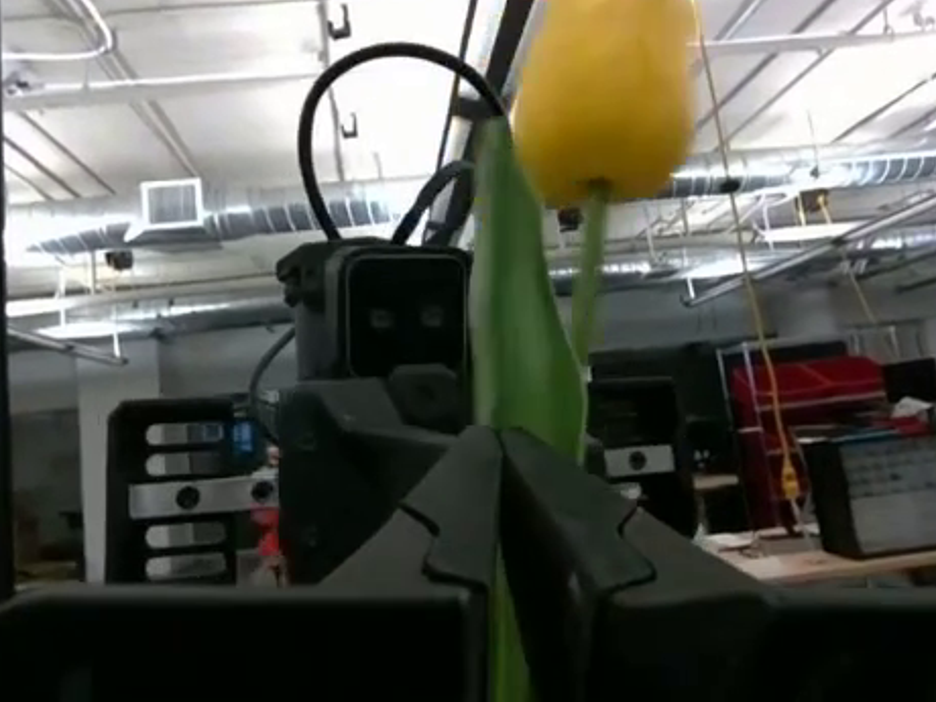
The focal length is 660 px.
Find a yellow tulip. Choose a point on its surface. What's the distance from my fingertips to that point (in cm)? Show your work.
Where the fingertips would meet: at (490, 450), depth ≈ 10.9 cm
Yellow tulip: at (603, 94), depth ≈ 12.0 cm
Forward = object depth - fingertip depth = 12.0 - 10.9 = 1.1 cm
Right of the fingertips ≈ 2.2 cm
Down from the fingertips ≈ -6.3 cm
Total distance = √(forward² + right² + down²) = √(1.1² + 2.2² + (-6.3)²) = 6.8 cm
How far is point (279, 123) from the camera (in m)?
3.578
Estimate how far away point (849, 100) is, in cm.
380.6
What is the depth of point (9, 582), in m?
0.522
